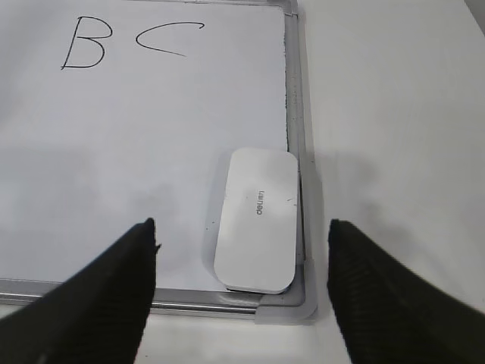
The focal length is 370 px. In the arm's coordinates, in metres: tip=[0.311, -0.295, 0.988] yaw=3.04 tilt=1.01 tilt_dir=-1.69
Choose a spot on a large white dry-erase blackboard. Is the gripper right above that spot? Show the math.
Large white dry-erase blackboard: pixel (297, 114)
Spot straight below the gripper: (231, 342)
Offset right in the picture ≈ 0.075 m
Offset up in the picture ≈ 0.235 m
Picture right, in the arm's axes = (cos(yaw), sin(yaw)) = (cos(3.04), sin(3.04)) = (-0.995, 0.101)
Picture up, in the arm's axes = (-sin(yaw), cos(yaw)) = (-0.101, -0.995)
Move = offset right · picture right + offset up · picture up = 0.075 · (-0.995, 0.101) + 0.235 · (-0.101, -0.995) = (-0.098, -0.226) m
Target = tip + move = (0.311, -0.295) + (-0.098, -0.226) = (0.213, -0.521) m
Distance to move = √((-0.098)² + (-0.226)²) = 0.246 m
Lined up (within 0.02 m)? 0.246 ≥ 0.02, so no
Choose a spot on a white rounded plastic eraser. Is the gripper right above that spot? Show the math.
White rounded plastic eraser: pixel (257, 220)
Spot straight below the gripper: (231, 342)
Offset right in the picture ≈ 0.020 m
Offset up in the picture ≈ 0.082 m
Picture right, in the arm's axes = (cos(yaw), sin(yaw)) = (cos(3.04), sin(3.04)) = (-0.995, 0.101)
Picture up, in the arm's axes = (-sin(yaw), cos(yaw)) = (-0.101, -0.995)
Move = offset right · picture right + offset up · picture up = 0.020 · (-0.995, 0.101) + 0.082 · (-0.101, -0.995) = (-0.028, -0.080) m
Target = tip + move = (0.311, -0.295) + (-0.028, -0.080) = (0.283, -0.375) m
Distance to move = √((-0.028)² + (-0.080)²) = 0.085 m
Lined up (within 0.02 m)? 0.085 ≥ 0.02, so no
